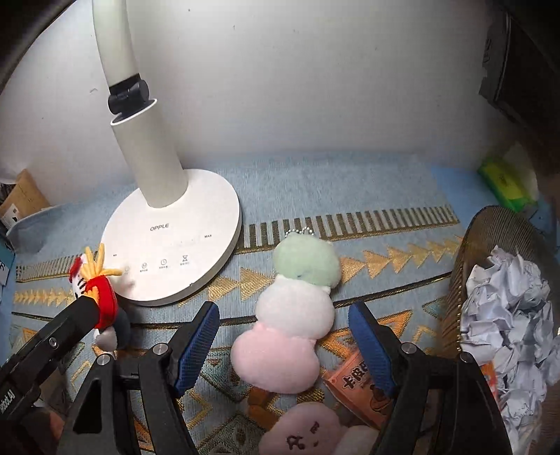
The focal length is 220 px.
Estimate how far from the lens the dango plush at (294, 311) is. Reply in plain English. 123 millimetres from the camera.
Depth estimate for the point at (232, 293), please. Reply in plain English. I'd estimate 158 millimetres.
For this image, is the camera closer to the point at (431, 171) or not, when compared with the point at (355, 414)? No.
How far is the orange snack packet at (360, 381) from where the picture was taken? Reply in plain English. It's 106 millimetres away.
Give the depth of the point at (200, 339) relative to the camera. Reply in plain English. Roughly 86 millimetres from the viewpoint.
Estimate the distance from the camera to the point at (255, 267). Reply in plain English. Depth: 170 millimetres.
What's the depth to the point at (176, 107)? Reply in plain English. Approximately 169 millimetres.
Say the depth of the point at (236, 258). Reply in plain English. Its depth is about 174 millimetres.
